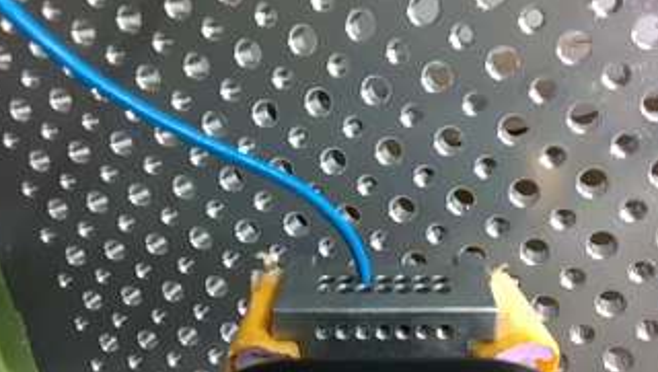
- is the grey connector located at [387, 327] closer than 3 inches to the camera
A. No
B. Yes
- A
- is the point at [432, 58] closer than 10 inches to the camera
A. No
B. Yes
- B
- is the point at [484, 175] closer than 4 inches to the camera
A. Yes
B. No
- B
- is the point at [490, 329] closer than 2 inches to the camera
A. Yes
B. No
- B
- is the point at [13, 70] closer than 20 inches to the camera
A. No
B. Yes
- B
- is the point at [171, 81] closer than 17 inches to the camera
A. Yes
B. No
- A
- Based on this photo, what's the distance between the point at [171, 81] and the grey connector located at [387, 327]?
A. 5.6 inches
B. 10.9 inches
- A
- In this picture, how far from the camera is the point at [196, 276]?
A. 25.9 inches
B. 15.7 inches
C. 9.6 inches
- C
